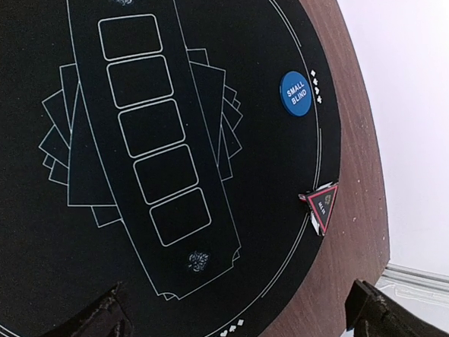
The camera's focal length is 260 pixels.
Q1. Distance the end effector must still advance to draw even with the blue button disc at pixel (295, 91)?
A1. 21 cm

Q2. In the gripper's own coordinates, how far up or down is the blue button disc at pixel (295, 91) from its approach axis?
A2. up by 5 cm

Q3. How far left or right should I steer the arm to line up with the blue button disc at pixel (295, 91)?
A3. right by 6 cm

